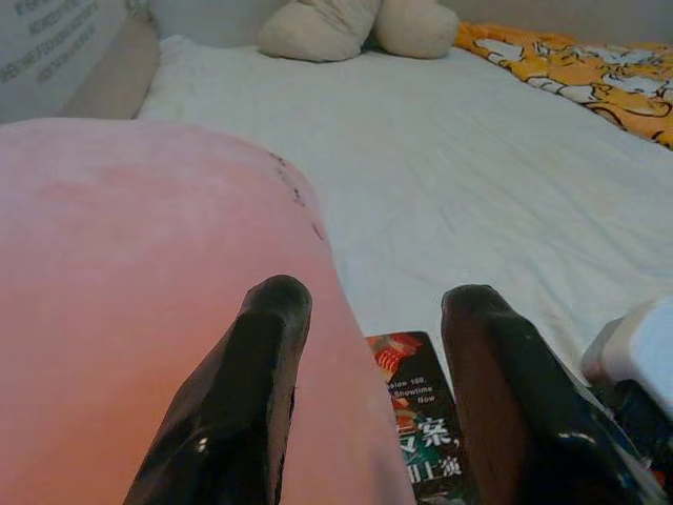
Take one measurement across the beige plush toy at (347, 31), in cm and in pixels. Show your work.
Actual span: about 44.6 cm
Endpoints: (261, 31), (456, 31)
Apparent span = 456 - 261 = 195 px
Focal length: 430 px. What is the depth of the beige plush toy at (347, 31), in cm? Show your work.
Depth = focal length * actual span / apparent span = 430 * 44.6 / 195 = 98.3 cm
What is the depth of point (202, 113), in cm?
62.2
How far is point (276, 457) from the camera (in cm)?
7.0
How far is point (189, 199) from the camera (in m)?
0.185
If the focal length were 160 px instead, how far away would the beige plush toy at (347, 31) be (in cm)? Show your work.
Depth = focal length * actual span / apparent span = 160 * 44.6 / 195 = 36.6 cm
